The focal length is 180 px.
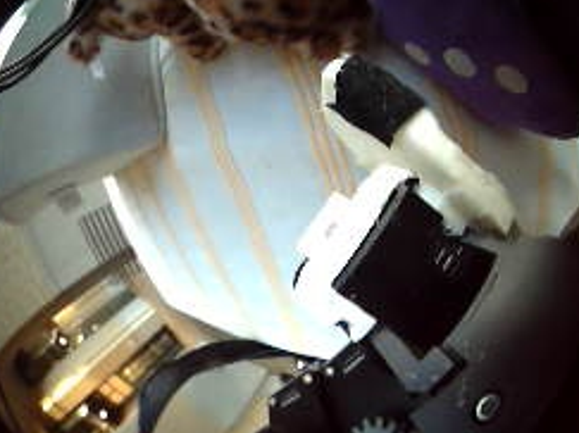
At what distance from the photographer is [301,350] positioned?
0.175 m

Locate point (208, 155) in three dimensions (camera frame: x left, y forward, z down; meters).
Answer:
(0.057, 0.117, -0.044)

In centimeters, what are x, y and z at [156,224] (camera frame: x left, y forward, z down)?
(17.2, 19.8, 1.0)

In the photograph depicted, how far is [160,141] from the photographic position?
0.125 metres

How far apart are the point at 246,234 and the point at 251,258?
2.2 centimetres

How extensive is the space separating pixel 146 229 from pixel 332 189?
268 mm

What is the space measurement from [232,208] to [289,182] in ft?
0.168

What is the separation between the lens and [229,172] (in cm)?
11.6

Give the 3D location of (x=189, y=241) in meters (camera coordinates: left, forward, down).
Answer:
(0.106, 0.175, 0.027)

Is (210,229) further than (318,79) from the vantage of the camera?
Yes

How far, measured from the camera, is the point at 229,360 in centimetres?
17.8

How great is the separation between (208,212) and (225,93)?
92mm

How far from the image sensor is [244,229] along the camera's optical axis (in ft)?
0.432

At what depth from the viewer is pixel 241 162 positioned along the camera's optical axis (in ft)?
0.358

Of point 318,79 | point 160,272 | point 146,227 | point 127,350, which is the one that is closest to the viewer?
point 318,79

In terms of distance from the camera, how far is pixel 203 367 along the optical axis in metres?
0.155

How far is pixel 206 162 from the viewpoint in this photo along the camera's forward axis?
0.398ft

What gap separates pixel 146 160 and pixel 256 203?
145 mm

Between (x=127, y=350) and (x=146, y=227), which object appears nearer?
(x=146, y=227)

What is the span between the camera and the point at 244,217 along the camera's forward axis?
127 millimetres

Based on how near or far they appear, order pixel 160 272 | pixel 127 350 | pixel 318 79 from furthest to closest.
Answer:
pixel 127 350
pixel 160 272
pixel 318 79

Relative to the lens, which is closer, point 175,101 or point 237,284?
point 175,101

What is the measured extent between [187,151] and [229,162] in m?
0.046
